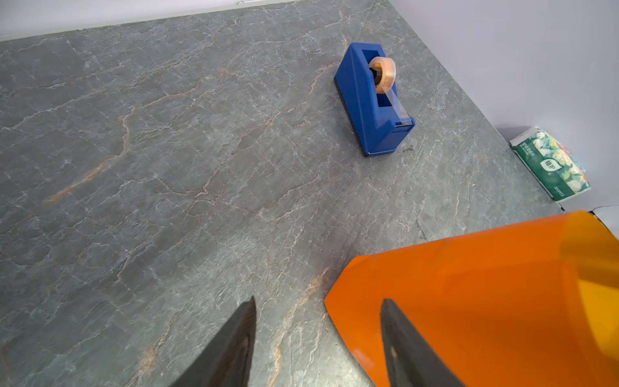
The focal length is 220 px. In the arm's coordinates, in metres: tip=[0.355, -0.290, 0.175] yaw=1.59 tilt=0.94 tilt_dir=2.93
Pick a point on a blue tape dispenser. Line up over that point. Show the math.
Blue tape dispenser: pixel (368, 111)
Going straight down, the gripper lands at: (267, 307)
Gap right in the image ~ 0.122 m
Gap up in the image ~ 0.239 m
Image right, in the arm's axes = (cos(yaw), sin(yaw)) = (cos(1.59), sin(1.59)) = (-0.019, 1.000)
Image up, in the arm's axes = (-sin(yaw), cos(yaw)) = (-1.000, -0.019)
Move = gap right * image right + gap up * image up = 0.122 * (-0.019, 1.000) + 0.239 * (-1.000, -0.019) = (-0.241, 0.117) m
Goal = tip + move = (0.355, -0.290) + (-0.241, 0.117) = (0.114, -0.173) m
Distance to move = sqrt((-0.241)**2 + 0.117**2) = 0.268 m
Lined up already (within 0.02 m)? 0.268 >= 0.02, so no
